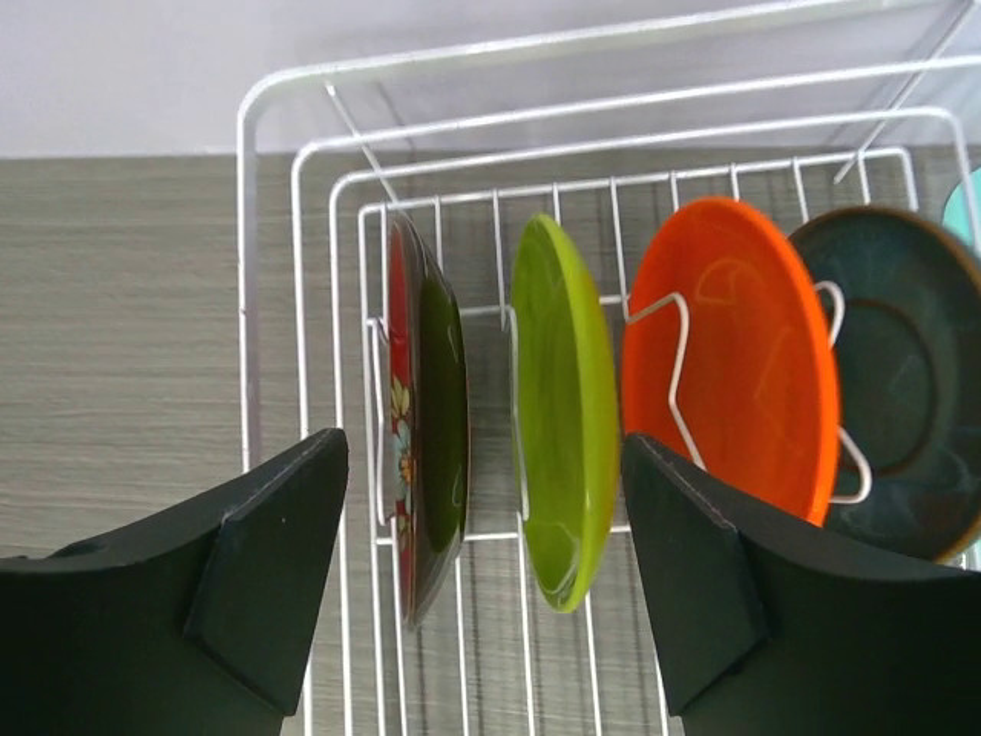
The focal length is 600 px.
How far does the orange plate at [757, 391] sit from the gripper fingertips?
Roughly 9.9 centimeters
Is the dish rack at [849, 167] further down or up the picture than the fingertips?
Up
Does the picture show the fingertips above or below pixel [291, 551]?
Above
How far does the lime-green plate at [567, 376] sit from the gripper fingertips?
Roughly 4.3 centimeters
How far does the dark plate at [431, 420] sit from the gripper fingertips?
Roughly 2.4 centimeters
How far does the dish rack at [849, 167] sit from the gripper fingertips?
Roughly 27.1 centimeters
